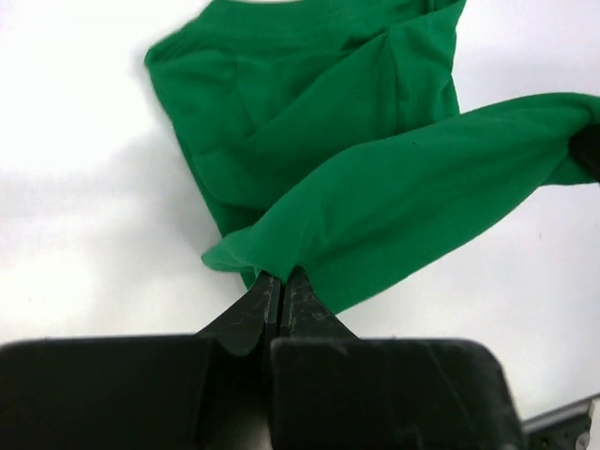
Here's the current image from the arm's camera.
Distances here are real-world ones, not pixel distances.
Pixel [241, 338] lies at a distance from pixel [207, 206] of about 7.5 inches.
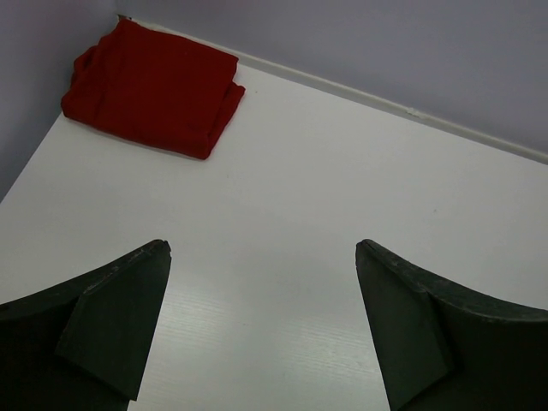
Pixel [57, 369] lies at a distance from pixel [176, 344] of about 14.8 inches.
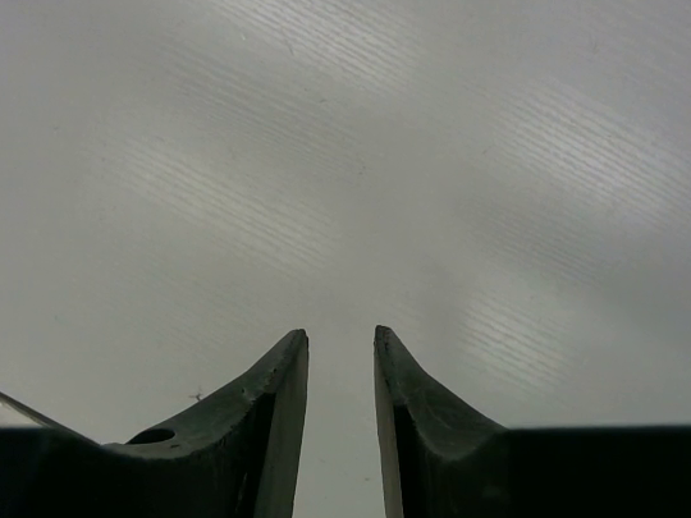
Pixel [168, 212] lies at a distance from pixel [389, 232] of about 5.0 inches.
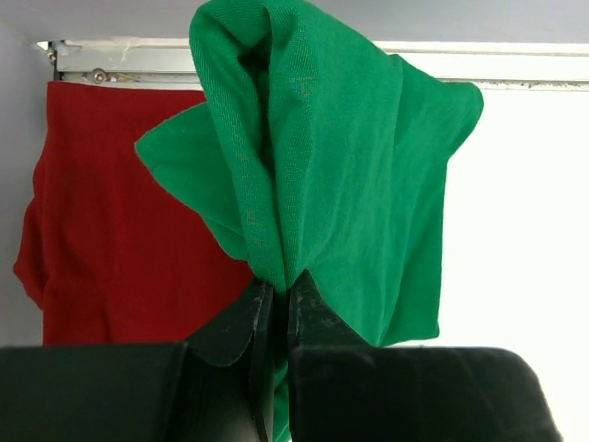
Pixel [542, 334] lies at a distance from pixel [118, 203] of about 13.6 inches.
